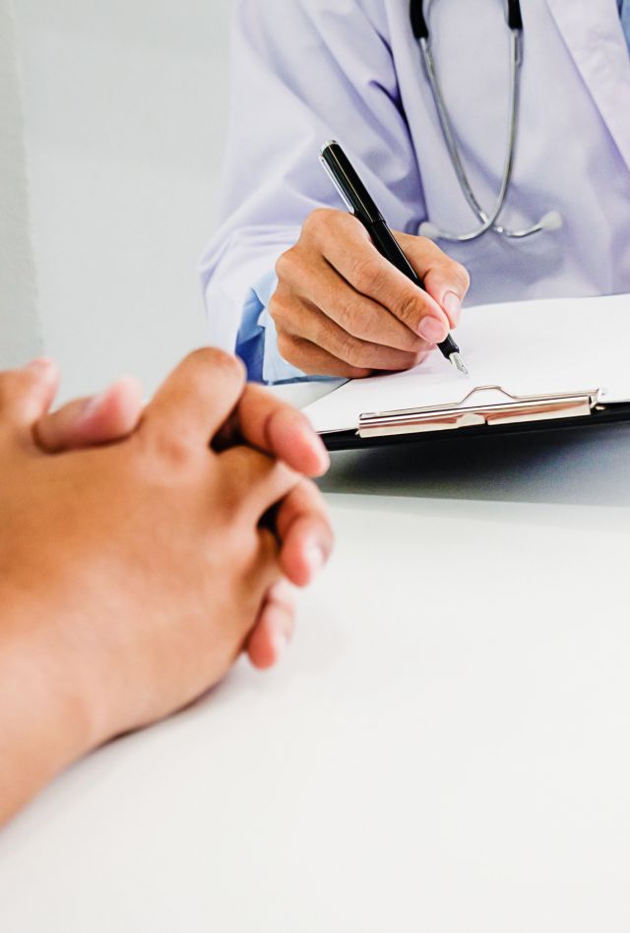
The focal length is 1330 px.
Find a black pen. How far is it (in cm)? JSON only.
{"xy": [375, 227], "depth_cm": 73.2}
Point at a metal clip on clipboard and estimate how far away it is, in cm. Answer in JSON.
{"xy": [478, 413], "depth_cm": 53.7}
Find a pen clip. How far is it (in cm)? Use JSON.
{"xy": [337, 184], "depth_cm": 73.3}
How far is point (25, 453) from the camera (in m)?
0.445
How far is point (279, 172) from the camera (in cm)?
94.8
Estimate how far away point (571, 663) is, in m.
0.440
